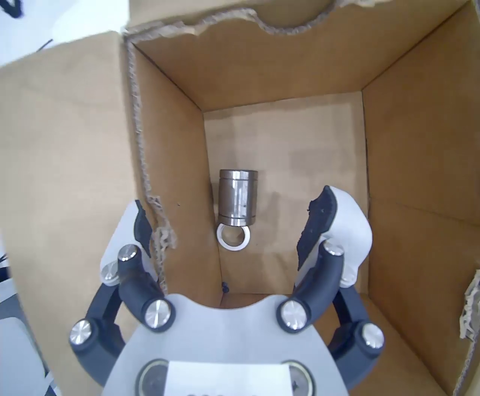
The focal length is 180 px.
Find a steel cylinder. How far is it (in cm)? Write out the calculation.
Location: (239, 203)
Endpoints: (236, 226), (238, 169)
Span in the image = sqrt((238 - 236)**2 + (226 - 169)**2) = 57 px
True span ~ 6.9 cm
Depth = focal length * true span / span in the image = 180 * 6.9 / 57 = 21.8 cm
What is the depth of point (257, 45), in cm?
13.2
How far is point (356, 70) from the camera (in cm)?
17.3
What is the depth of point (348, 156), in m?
0.23
